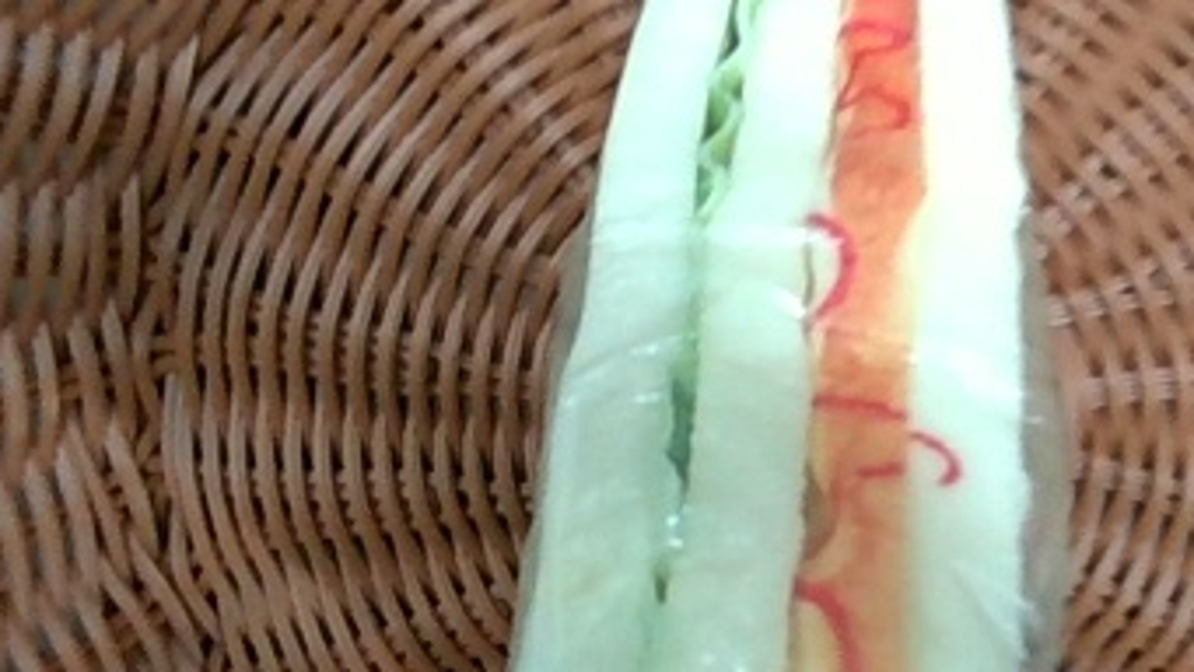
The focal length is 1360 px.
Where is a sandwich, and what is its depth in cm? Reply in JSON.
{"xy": [779, 558], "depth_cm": 13.0}
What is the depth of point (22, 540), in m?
0.207
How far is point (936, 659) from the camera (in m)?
0.128
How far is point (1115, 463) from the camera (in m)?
0.221
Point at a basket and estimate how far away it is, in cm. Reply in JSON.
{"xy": [134, 211], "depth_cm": 21.4}
